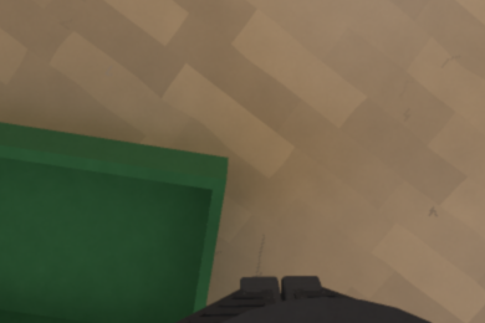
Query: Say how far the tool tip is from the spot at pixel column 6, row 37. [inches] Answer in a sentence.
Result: The spot at pixel column 6, row 37 sits 4.1 in from the gripper's fingertips.
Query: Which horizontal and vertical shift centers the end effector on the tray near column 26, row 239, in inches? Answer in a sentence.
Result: The sideways and vertical offset from the gripper's axis to the tray near column 26, row 239 is 3.0 in left and 0.1 in up.
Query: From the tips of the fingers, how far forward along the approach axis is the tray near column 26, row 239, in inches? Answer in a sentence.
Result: In the pointing direction, the distance still to close between the jaws and the tray near column 26, row 239 is 1.1 in.
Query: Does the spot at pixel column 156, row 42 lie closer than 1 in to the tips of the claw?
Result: No.
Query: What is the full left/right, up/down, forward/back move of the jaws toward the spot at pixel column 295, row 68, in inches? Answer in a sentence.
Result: Relative to the gripper's fingertips, the spot at pixel column 295, row 68 is positioned 0.3 in right, 2.2 in up and 1.1 in forward.
